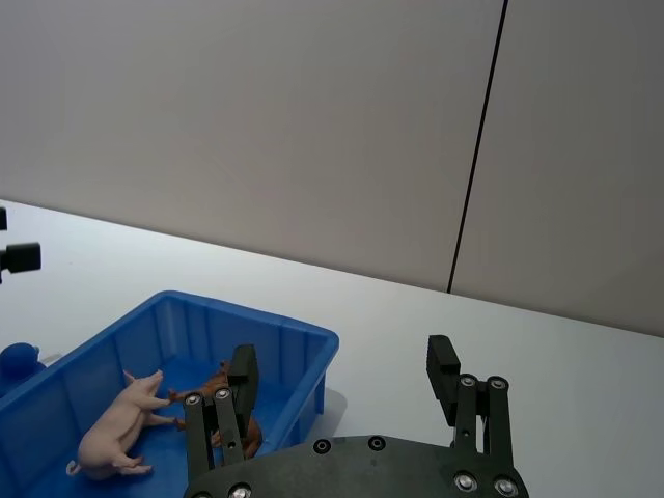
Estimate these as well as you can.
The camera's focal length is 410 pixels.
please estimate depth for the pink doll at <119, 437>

0.285m or so.

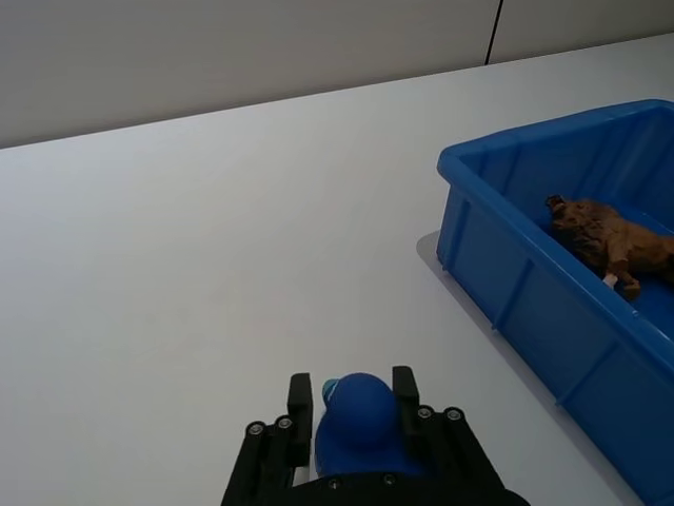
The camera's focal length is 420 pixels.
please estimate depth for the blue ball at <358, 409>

0.147m or so.

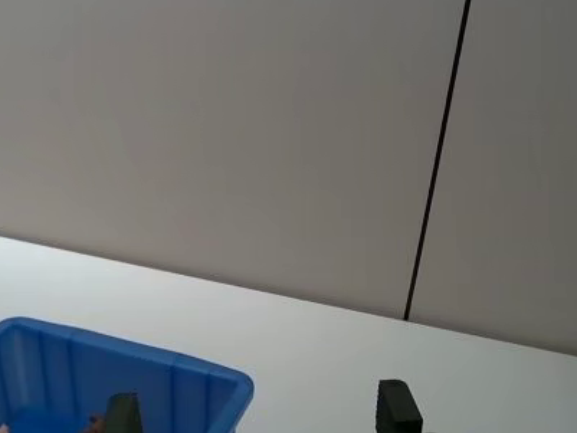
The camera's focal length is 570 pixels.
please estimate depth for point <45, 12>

0.539m or so.

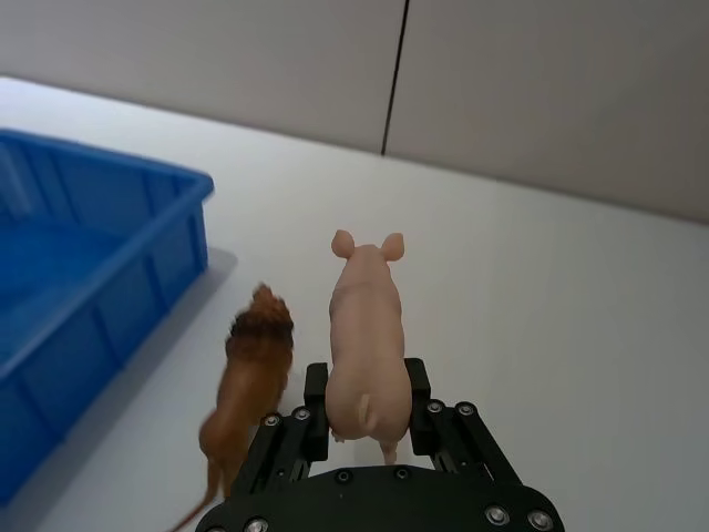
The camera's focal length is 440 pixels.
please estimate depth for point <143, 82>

0.529m or so.

